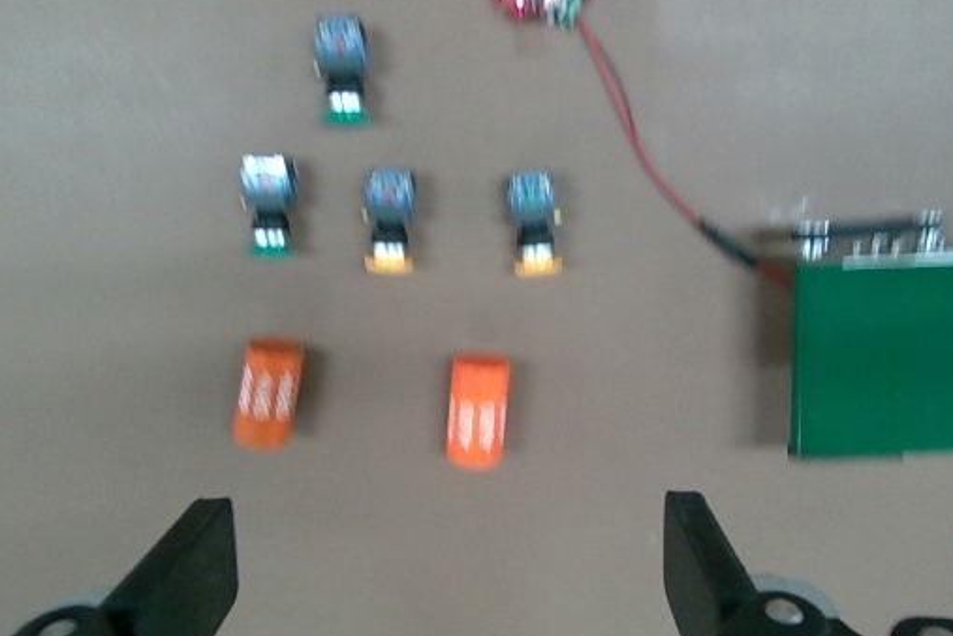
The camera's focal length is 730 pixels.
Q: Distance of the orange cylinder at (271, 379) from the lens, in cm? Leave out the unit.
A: 58
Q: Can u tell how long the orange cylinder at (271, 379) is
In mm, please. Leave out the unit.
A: 90
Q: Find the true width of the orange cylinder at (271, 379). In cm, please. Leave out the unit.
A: 4
